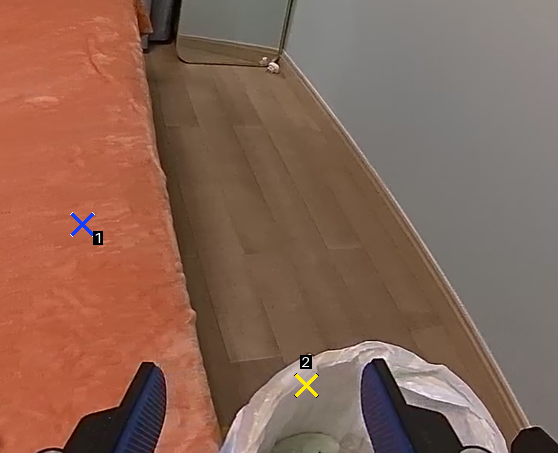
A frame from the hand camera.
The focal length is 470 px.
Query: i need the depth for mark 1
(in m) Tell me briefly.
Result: I'd say 0.50 m.
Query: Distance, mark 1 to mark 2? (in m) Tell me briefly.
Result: It comes to 0.30 m.
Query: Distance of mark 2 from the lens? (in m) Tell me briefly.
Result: About 0.41 m from the camera.
